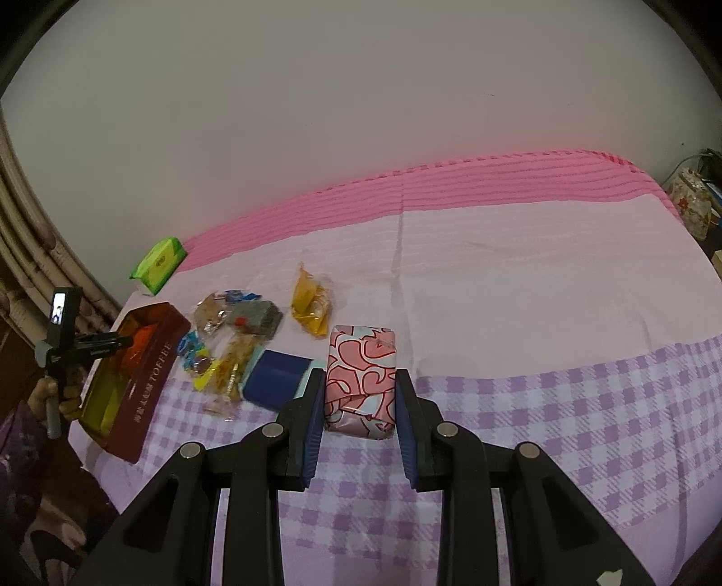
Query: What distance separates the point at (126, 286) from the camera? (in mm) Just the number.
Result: 813
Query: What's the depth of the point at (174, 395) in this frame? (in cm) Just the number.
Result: 27.9
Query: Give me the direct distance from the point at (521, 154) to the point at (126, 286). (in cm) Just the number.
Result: 130.2
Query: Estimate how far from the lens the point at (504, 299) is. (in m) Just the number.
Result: 0.229
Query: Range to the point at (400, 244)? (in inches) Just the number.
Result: 12.7
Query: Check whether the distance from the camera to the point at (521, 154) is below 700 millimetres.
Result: Yep
